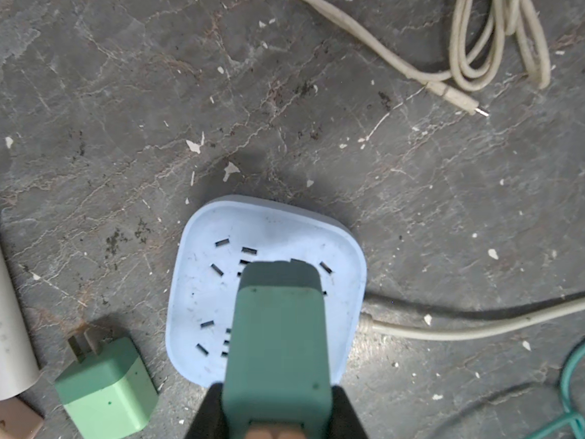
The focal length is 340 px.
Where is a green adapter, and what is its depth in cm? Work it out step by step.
Position in the image: (106, 390)
Opposite edges: (80, 334), (127, 436)
Span in the image = sqrt((127 - 80)^2 + (436 - 334)^2) = 112 px
Actual span: about 6.4 cm
Depth = focal length * actual span / span in the image = 340 * 6.4 / 112 = 19.4 cm
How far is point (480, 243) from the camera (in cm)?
19.3
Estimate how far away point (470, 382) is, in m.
0.205
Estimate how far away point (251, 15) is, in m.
0.182
